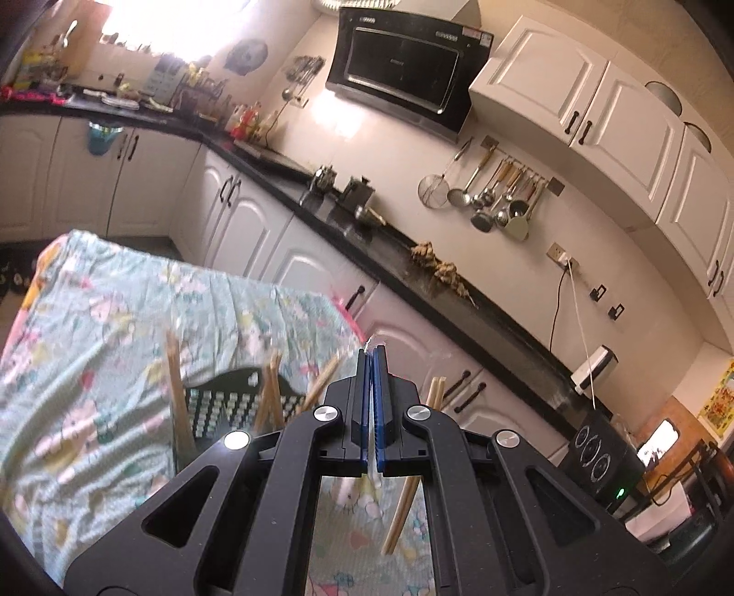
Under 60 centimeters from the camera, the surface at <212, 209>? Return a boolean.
False
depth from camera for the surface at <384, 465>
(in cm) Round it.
Maybe 7 centimeters.
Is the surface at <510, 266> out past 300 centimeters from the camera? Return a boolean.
False
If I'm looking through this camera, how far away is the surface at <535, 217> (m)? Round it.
Estimated at 1.07 meters.
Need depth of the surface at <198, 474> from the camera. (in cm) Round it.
5 centimeters.
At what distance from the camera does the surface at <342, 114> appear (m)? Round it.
It's 1.42 meters away.
